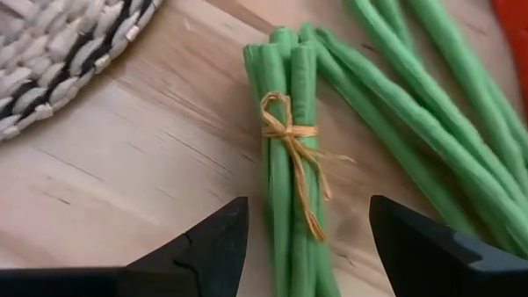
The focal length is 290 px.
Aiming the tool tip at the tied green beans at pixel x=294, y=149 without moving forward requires 0.8 centimetres left and 2.7 centimetres up.
